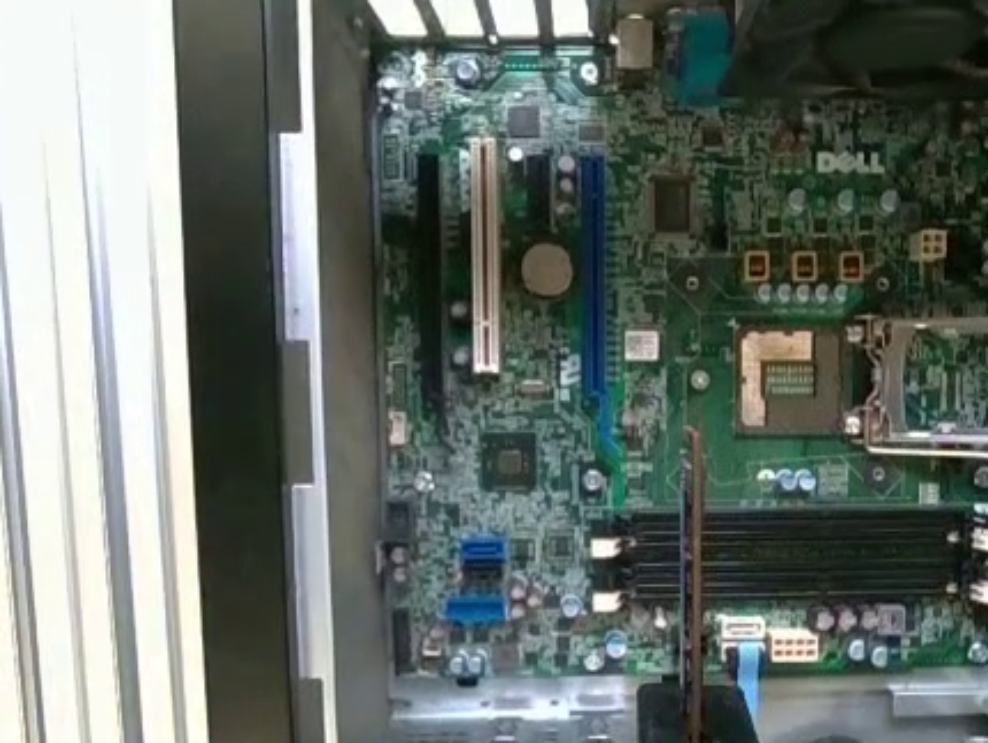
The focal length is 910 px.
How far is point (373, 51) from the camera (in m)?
0.34
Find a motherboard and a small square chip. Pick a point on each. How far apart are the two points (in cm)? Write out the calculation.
Motherboard: at (628, 261), depth ≈ 35.2 cm
Small square chip: at (511, 454), depth ≈ 35.7 cm
Offset in the image plane ≈ 8.8 cm
Depth offset = 35.7 - 35.2 = 0.5 cm
Distance = sqrt(offset in the image plane^2 + depth offset^2) = sqrt(8.8^2 + 0.5^2) = 8.8 cm
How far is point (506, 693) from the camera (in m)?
0.38
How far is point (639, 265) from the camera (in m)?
0.35
